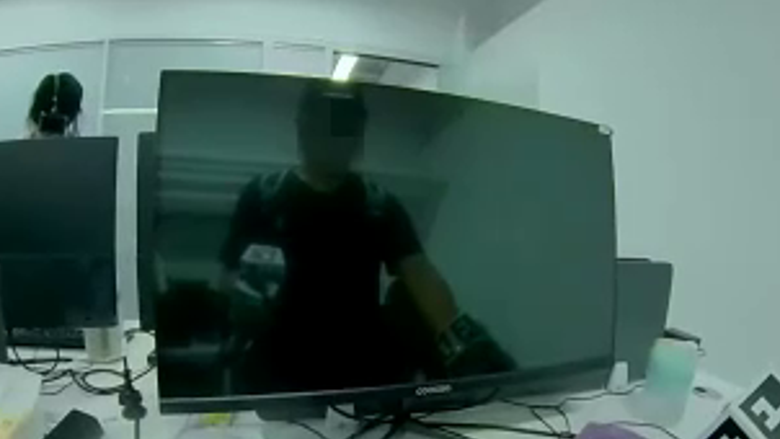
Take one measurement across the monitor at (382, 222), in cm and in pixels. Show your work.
Actual size ≈ 37.8 cm
Edges: (378, 411), (385, 88)
Apparent size = √((385 − 378)² + (411 − 88)²) = 323 px
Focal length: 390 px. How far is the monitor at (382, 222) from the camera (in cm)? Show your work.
Depth = focal length × actual size / apparent size = 390 × 37.8 / 323 = 45.6 cm
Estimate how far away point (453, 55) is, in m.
3.053
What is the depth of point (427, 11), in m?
2.924
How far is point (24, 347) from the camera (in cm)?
76.9
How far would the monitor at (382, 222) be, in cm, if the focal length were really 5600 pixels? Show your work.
Depth = focal length × actual size / apparent size = 5600 × 37.8 / 323 = 655.4 cm
